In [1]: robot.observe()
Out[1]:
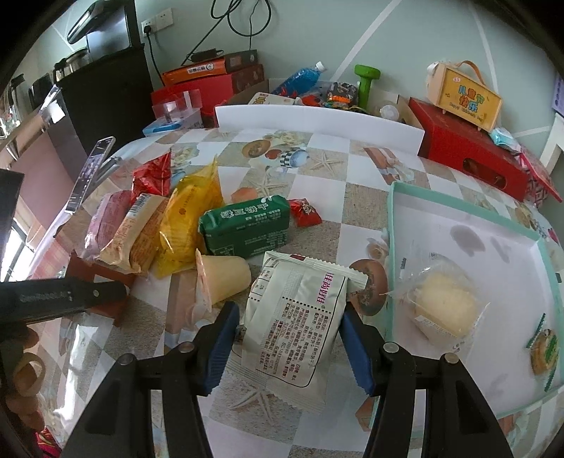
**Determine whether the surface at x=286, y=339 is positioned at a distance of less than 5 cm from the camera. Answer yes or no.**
No

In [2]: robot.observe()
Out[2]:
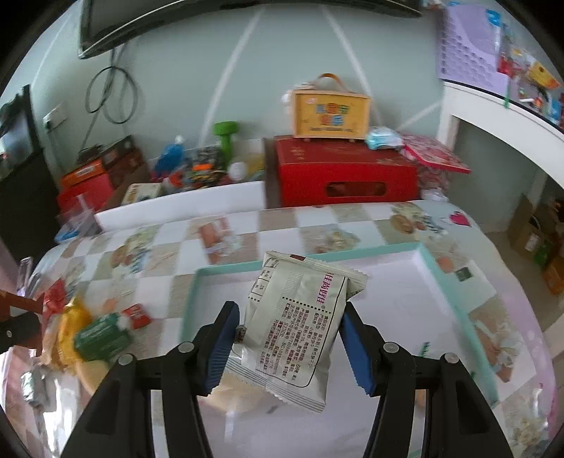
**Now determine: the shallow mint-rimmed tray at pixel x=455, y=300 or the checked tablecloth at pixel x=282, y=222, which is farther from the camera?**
checked tablecloth

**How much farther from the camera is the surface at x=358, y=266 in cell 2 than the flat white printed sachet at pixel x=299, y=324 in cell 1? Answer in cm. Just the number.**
15.8

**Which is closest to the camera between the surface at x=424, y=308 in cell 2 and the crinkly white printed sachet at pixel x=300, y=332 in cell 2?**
crinkly white printed sachet at pixel x=300, y=332 in cell 2

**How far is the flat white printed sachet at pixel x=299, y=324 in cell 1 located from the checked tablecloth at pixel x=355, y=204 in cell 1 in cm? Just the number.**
16.7

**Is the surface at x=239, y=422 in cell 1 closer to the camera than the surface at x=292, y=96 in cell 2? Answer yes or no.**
Yes

